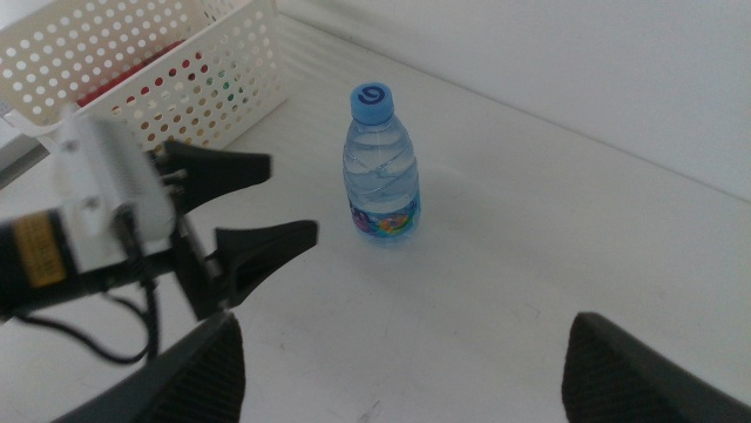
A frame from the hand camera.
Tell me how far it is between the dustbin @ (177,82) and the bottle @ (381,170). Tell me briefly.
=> Just about 0.222 m.
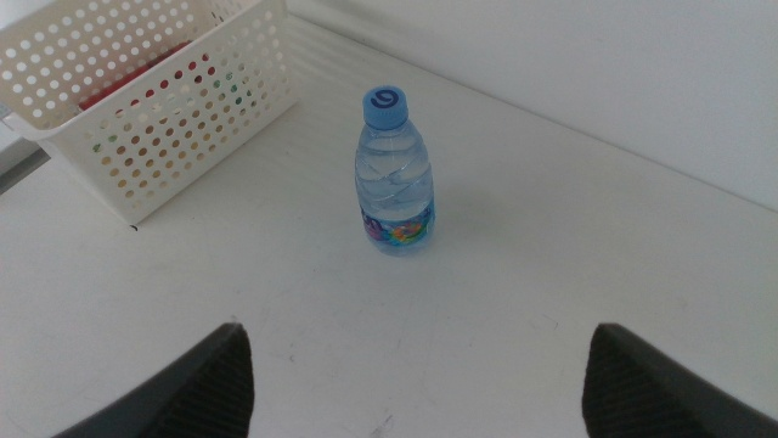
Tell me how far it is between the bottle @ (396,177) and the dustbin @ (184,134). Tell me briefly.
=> Just about 0.234 m.
